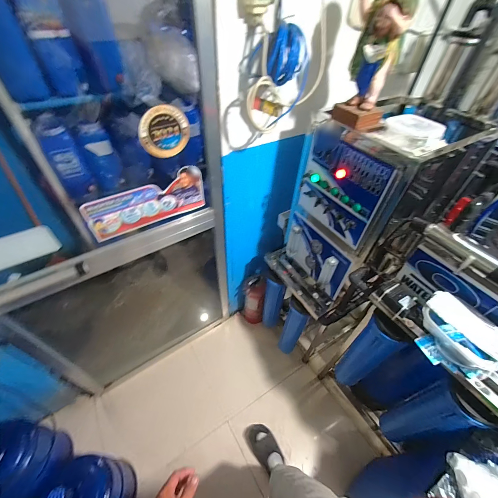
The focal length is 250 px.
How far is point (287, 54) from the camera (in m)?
0.660
